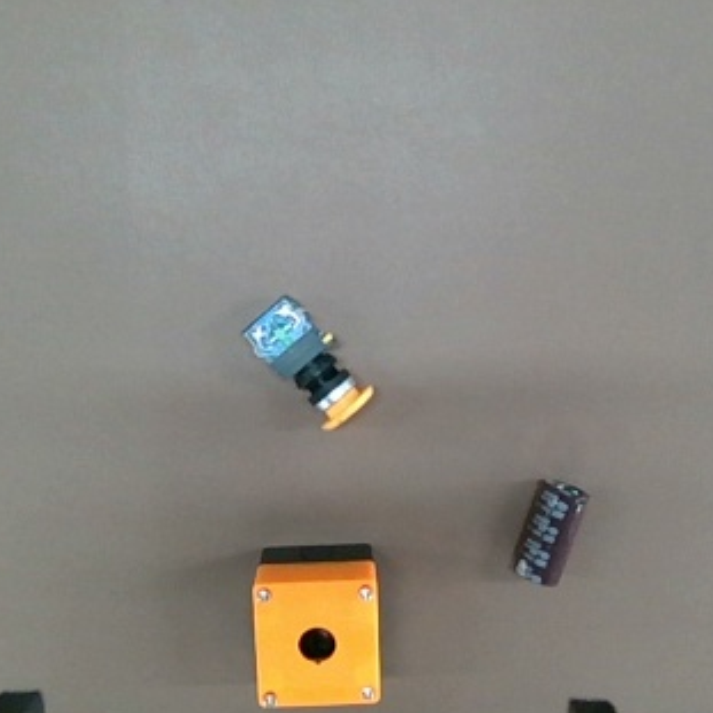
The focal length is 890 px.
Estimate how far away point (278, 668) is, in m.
0.52
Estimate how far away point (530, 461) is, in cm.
56.8
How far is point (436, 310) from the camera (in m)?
0.55
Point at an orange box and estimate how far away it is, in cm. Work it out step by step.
Position in the image: (317, 656)
Edge pixels: (313, 547), (319, 706)
Size in pixels = √((319 − 313)² + (706 − 547)²) = 159 px
True size ≈ 9.4 cm
Depth = focal length × true size / size in pixels = 890 × 9.4 / 159 = 52.6 cm
